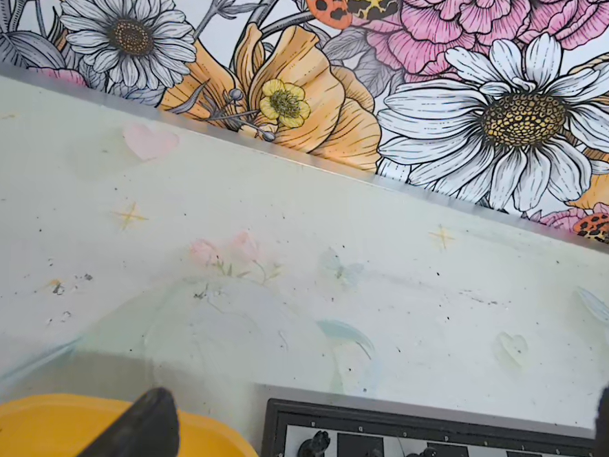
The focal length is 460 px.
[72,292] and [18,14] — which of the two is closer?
[72,292]

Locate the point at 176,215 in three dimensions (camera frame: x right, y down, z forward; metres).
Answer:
(-0.112, -0.015, 0.460)

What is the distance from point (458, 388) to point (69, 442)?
0.295 metres

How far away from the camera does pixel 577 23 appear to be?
0.430 meters

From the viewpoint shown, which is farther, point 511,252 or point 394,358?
point 511,252

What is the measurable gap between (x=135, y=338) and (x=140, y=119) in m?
0.235

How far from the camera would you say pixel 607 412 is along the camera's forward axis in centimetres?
8.7

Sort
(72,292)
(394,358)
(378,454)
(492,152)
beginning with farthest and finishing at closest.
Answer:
(492,152)
(394,358)
(72,292)
(378,454)

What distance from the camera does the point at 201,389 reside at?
0.374 metres

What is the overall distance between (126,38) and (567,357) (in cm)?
56.8

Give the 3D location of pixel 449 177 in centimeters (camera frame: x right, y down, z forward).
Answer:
(19.7, -6.5, 60.1)

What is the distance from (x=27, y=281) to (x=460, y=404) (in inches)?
14.00

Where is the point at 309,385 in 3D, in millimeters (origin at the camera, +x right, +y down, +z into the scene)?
(9, 113, 395)

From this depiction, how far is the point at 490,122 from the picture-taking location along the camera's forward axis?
53.0 cm

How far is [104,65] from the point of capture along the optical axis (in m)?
0.534

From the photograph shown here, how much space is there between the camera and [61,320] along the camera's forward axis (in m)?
0.380

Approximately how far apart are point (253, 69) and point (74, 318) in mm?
280

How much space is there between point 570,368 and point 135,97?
0.557 metres

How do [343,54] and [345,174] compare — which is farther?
[345,174]

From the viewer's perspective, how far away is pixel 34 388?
35.0 centimetres

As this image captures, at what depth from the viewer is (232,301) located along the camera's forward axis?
0.423 metres

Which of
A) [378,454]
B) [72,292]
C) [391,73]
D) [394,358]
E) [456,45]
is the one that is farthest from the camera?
[391,73]

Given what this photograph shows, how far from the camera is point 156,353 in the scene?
1.252 feet
